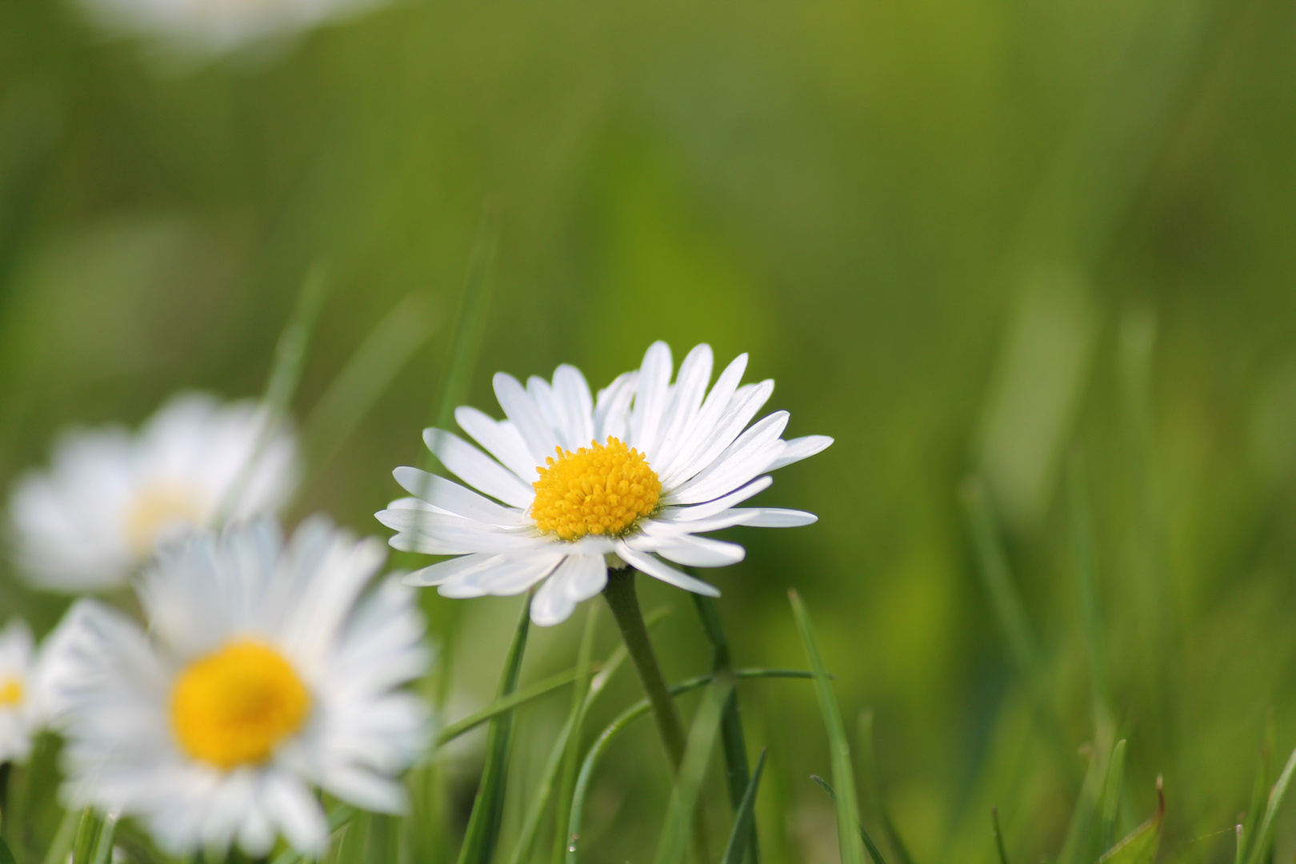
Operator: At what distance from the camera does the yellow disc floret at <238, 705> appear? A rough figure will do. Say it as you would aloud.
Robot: seven centimetres
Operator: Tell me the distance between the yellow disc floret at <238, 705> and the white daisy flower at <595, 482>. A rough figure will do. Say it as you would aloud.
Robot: two centimetres
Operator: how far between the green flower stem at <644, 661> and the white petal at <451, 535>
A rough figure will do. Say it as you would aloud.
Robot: one centimetre
